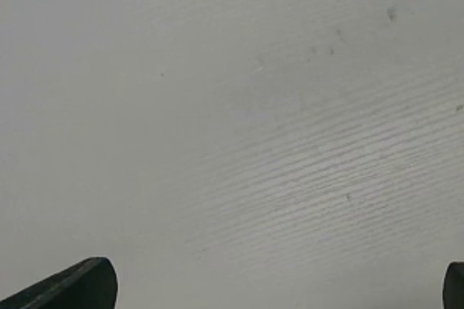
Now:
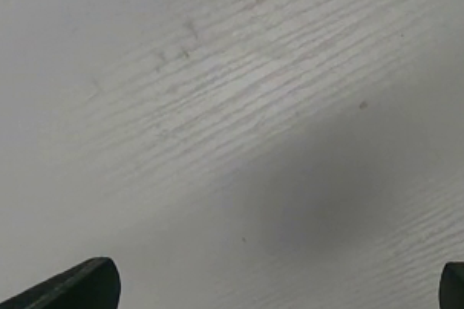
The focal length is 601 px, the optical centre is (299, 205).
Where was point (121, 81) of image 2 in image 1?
[280, 64]
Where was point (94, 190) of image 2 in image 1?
[241, 141]
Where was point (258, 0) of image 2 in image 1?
[391, 21]
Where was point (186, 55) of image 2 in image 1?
[331, 52]
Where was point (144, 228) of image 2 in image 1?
[272, 176]
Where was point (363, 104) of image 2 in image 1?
[460, 107]
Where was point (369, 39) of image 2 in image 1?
out of view
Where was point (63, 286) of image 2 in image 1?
on the gripper
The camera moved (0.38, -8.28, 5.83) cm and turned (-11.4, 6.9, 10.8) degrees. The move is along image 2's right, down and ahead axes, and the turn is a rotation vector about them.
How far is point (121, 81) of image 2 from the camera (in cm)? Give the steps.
Same point in image 1: (280, 64)
Lens distortion: small
With the camera's turn undone = (280, 64) rotated by (11.4, -6.9, -10.8) degrees = (163, -59)
Parallax in y = -59 - 81 = -140 px
Pixels from centre = -59 - 205 = -264 px
Depth = (focal length * move down - pixels from centre * move ahead) / parallax = (601 * (-8.28) - (-264) * 5.83) / (-140) = (-4976.28 - (-1539.12)) / (-140) = -3437.16 / (-140) = 24.6 cm
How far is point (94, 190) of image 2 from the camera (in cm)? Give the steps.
Same point in image 1: (241, 141)
Lens distortion: small
With the camera's turn undone = (241, 141) rotated by (11.4, -6.9, -10.8) degrees = (139, 34)
Parallax in y = 34 - 190 = -156 px
Pixels from centre = 34 - 205 = -171 px
Depth = (focal length * move down - pixels from centre * move ahead) / parallax = (601 * (-8.28) - (-171) * 5.83) / (-156) = (-4976.28 - (-996.93)) / (-156) = -3979.35 / (-156) = 25.5 cm
